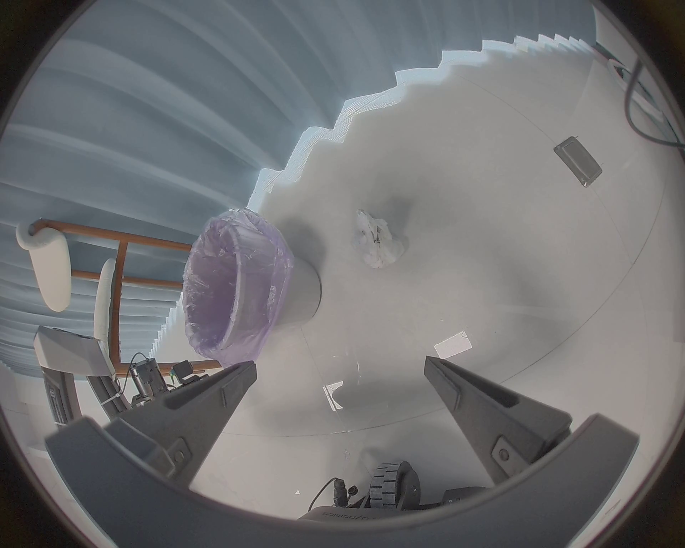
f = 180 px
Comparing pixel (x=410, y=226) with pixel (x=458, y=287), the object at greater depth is pixel (x=410, y=226).
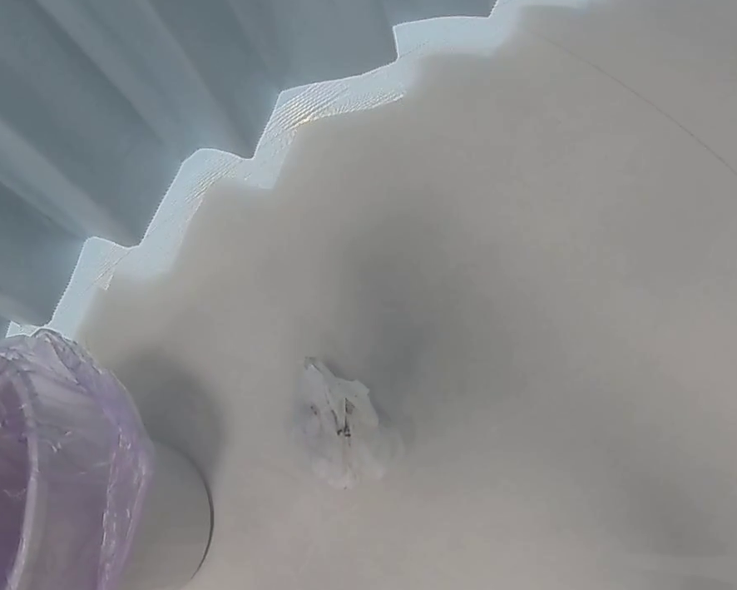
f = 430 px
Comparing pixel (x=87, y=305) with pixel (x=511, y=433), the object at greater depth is pixel (x=87, y=305).
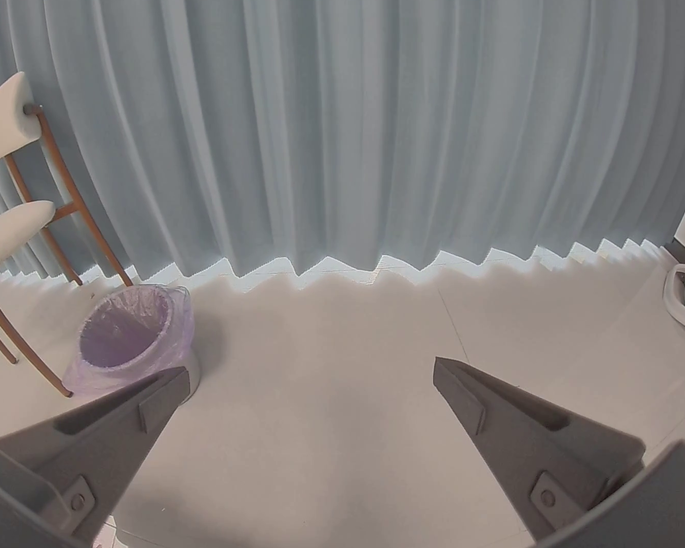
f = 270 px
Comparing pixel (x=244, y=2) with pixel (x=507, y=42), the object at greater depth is pixel (x=507, y=42).
